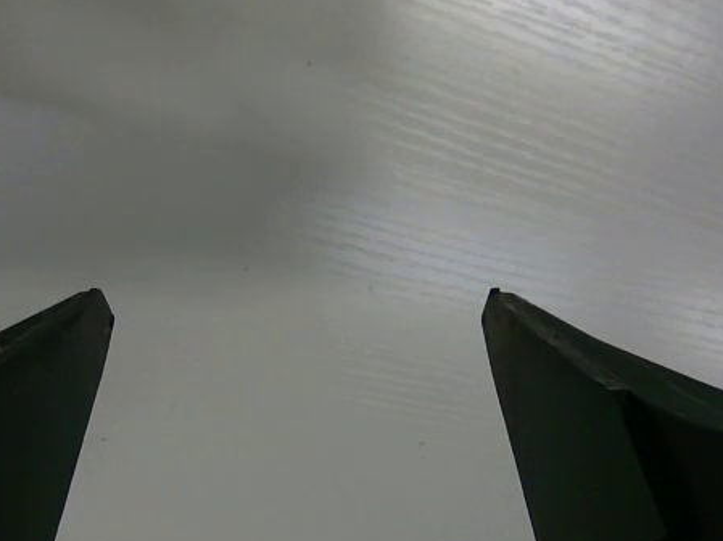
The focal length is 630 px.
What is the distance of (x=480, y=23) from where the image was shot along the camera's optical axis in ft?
0.597

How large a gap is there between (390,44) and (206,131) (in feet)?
0.201

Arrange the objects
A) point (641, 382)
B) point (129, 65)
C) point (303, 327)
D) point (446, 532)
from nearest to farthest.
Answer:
point (641, 382)
point (129, 65)
point (303, 327)
point (446, 532)

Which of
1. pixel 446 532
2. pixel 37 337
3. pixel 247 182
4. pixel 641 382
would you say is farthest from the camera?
pixel 446 532

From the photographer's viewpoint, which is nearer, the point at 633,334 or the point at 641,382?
the point at 641,382

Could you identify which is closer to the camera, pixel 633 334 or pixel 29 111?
pixel 29 111

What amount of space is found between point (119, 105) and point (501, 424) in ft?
0.623

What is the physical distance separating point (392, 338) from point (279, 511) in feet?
0.329

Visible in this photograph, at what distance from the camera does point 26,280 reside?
0.207 meters

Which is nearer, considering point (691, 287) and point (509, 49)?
point (509, 49)

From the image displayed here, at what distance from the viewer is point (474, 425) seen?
0.867ft

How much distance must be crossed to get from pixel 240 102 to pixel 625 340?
0.170m

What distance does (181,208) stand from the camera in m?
0.201

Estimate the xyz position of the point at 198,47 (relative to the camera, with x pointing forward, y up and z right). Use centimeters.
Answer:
(17.6, 6.4, -4.7)

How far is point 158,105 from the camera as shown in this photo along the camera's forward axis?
183 millimetres

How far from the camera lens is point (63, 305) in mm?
131

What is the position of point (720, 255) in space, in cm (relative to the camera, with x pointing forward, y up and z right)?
(23.4, 0.6, 12.9)

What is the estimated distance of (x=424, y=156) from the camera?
20.1 centimetres

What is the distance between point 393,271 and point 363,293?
0.014 metres

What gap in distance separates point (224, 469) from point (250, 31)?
6.91 inches

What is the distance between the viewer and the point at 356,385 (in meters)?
0.247

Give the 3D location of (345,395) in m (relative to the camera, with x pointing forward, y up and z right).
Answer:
(0.249, -0.048, -0.007)

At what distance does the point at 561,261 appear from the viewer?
0.748ft
